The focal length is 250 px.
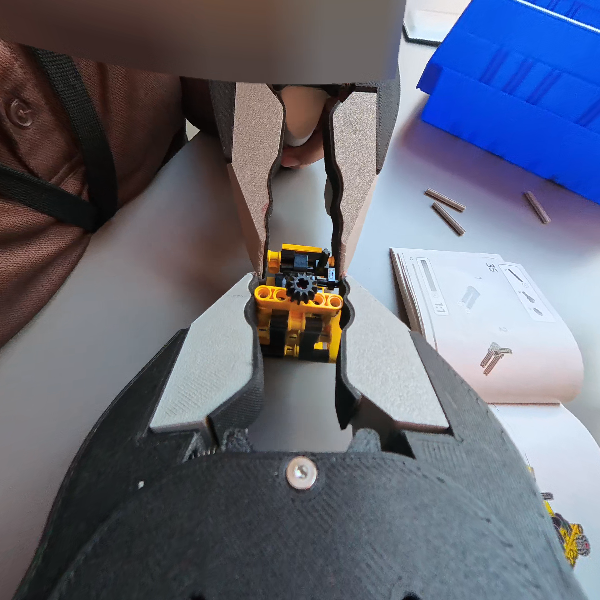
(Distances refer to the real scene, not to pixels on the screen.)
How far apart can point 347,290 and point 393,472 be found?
7.9cm

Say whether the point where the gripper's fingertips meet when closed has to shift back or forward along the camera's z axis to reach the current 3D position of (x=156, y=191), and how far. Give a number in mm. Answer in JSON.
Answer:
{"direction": "forward", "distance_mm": 52}

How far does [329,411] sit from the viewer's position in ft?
0.497

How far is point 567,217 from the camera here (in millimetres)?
252

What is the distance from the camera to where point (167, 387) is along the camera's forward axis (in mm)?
71

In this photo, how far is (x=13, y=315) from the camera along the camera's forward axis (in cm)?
14.1

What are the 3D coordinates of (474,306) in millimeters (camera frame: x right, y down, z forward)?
(121, 4, 174)

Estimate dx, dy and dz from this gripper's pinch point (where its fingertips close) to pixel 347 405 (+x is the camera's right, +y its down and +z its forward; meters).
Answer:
(0.014, 0.044, -0.080)

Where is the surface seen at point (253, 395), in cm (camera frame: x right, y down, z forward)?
(-1.3, 2.7, 7.1)

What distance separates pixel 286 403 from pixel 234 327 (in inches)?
3.10

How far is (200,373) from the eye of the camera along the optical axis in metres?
0.075

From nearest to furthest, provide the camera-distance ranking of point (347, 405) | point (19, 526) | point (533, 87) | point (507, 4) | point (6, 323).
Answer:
point (347, 405) → point (19, 526) → point (6, 323) → point (507, 4) → point (533, 87)

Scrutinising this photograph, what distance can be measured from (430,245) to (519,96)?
16.8 centimetres

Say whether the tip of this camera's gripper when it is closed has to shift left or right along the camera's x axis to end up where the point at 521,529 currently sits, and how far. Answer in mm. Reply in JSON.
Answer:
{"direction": "right", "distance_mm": 41}

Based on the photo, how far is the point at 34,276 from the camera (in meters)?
0.147

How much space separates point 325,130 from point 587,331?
0.250 meters

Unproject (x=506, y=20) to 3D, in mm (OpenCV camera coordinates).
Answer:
(164, -223, 200)

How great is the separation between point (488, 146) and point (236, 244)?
297 millimetres

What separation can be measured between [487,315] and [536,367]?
0.040 meters

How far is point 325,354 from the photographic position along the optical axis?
14.2 cm

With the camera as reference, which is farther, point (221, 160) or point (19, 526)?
point (221, 160)

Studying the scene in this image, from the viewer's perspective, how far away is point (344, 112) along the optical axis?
132 mm

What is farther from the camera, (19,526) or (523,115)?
(523,115)

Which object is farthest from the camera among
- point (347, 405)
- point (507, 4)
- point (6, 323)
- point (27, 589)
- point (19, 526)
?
point (507, 4)

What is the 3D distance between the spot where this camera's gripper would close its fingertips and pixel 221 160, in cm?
15.3

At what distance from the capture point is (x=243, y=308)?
0.103m

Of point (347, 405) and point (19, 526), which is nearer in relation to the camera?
point (347, 405)
